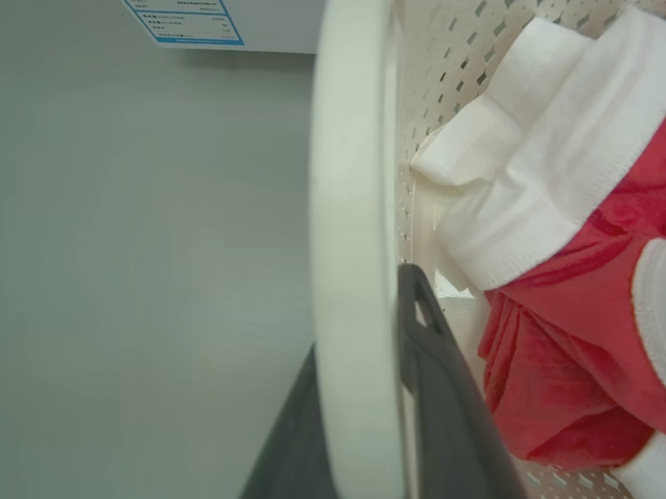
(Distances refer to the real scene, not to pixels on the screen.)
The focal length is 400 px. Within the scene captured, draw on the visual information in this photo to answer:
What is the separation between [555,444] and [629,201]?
98mm

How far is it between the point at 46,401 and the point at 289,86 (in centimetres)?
33.0

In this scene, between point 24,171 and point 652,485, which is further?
point 24,171

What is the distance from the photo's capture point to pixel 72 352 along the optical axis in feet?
1.105

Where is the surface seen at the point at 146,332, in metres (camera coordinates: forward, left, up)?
(0.336, 0.150, -0.068)

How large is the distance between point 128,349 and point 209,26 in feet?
0.866

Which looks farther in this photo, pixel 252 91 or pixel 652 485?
pixel 252 91

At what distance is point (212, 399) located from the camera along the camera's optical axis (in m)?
0.325

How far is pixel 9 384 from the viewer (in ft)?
1.101

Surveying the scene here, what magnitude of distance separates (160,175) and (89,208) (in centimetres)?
6.4

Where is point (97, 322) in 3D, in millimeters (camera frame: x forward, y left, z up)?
(340, 191, -60)

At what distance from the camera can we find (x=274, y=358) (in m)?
0.328

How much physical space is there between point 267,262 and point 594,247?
0.259m

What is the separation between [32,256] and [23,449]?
0.155m

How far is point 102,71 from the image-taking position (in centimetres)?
37.1

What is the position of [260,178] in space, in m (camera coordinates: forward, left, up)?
(0.352, 0.060, 0.061)

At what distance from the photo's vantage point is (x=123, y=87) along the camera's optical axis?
368 millimetres

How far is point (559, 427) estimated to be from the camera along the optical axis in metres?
0.134

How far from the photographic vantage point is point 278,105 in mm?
360

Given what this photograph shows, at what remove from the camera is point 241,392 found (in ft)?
1.066

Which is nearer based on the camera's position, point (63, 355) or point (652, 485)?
point (652, 485)
